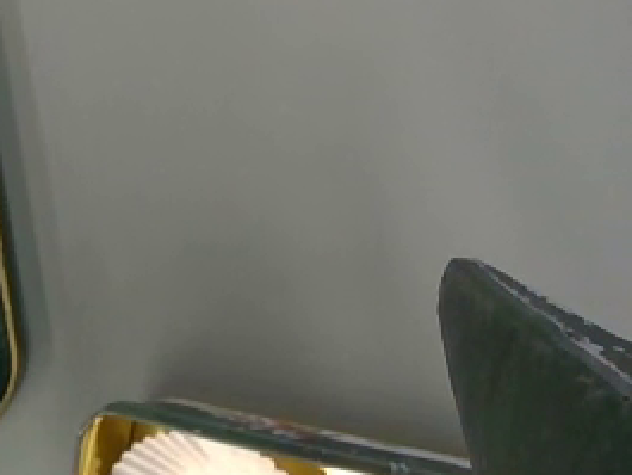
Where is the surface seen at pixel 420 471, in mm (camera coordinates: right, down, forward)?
(31, 71, 303)

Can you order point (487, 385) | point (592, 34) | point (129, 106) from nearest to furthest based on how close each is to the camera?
point (487, 385) < point (592, 34) < point (129, 106)

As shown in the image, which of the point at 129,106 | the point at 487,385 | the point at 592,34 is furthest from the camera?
the point at 129,106

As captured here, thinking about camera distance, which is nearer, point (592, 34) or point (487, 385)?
point (487, 385)

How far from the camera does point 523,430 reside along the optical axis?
12.2 cm

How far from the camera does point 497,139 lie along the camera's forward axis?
13.65 inches

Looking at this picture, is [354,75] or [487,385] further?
[354,75]

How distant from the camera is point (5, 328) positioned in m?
0.38

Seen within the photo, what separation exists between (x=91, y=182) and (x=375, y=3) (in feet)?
0.45

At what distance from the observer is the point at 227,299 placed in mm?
364

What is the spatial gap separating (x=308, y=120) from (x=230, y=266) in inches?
2.52

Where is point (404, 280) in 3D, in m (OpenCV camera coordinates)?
(0.031, 0.015, 0.350)

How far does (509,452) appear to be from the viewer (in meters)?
0.13

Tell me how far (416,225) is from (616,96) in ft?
0.27

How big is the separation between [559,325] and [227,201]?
259 mm

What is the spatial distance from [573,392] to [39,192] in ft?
1.04

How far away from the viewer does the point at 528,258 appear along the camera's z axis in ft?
1.12

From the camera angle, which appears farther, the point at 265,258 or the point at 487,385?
the point at 265,258

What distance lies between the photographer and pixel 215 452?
34.7 centimetres

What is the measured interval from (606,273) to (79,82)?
218mm

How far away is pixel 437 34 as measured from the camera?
35.4 centimetres

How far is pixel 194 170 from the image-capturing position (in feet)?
1.22

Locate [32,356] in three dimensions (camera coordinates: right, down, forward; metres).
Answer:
(-0.118, 0.050, 0.381)
